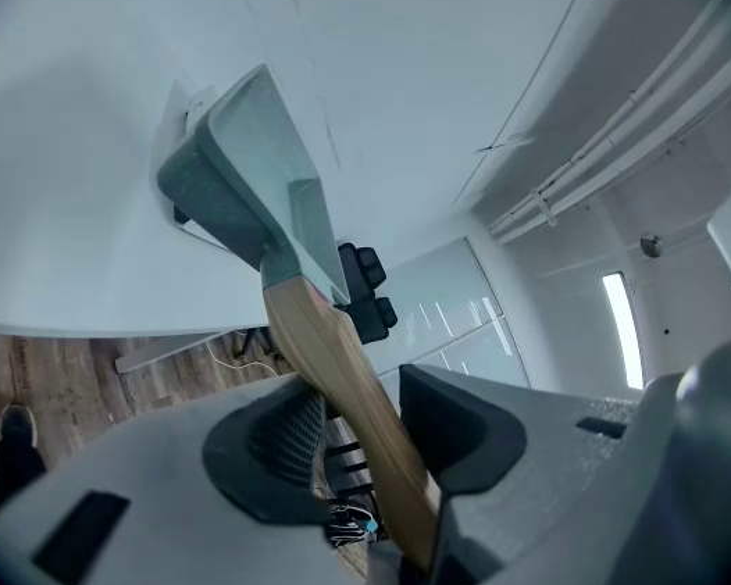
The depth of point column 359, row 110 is 0.61 m.
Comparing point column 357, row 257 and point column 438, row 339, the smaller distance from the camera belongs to point column 357, row 257.
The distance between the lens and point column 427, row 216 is 2.11 m.
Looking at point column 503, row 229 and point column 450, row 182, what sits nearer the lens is point column 450, row 182.
